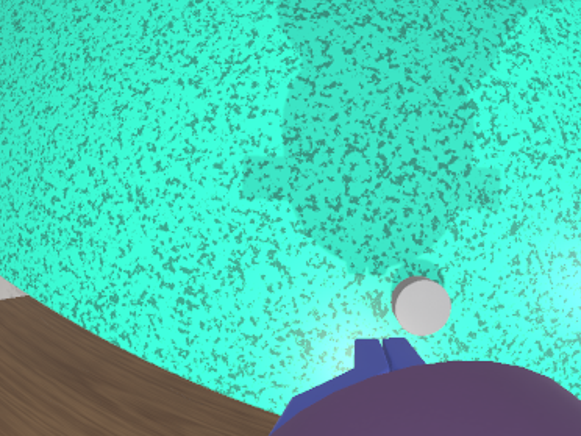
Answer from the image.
Need to know how much deeper the spot at (66, 38) is than the spot at (450, 110).
a: 4.3 centimeters
b: 14.3 centimeters
c: 7.9 centimeters
d: 2.4 centimeters
a
depth of the cylinder seen at (420, 305)
a: 11.2 centimeters
b: 6.6 centimeters
c: 19.2 centimeters
c
Estimate how far from the lens the spot at (225, 80) is.
a: 39.6 centimeters
b: 23.5 centimeters
b
Would you say the spot at (272, 5) sits under 50 centimeters away from the camera?
a: No
b: Yes
b
Looking at this photo, what's the depth of the spot at (467, 288)?
a: 20.9 centimeters
b: 41.4 centimeters
a
Along the viewing direction, how far away is the spot at (275, 132)?
a: 10.4 centimeters
b: 22.9 centimeters
b
